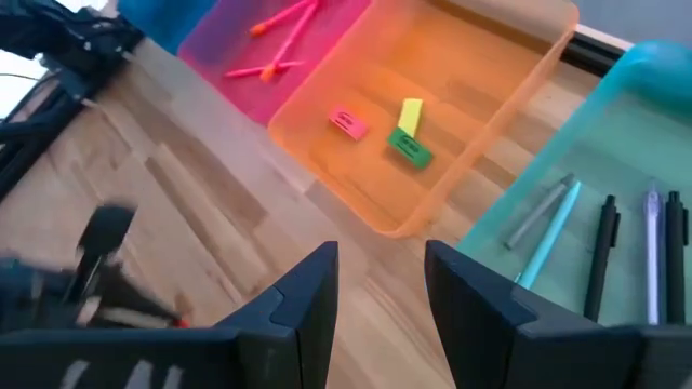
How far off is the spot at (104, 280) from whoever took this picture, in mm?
It's 268 mm away.
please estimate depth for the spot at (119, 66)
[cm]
Roughly 61.2 cm.
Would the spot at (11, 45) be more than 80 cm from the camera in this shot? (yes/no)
no
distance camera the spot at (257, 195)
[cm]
The spot at (257, 195) sits about 42.9 cm away.
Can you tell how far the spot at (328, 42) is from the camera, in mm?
461 mm from the camera.
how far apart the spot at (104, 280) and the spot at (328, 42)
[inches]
Best guess: 14.4 in.
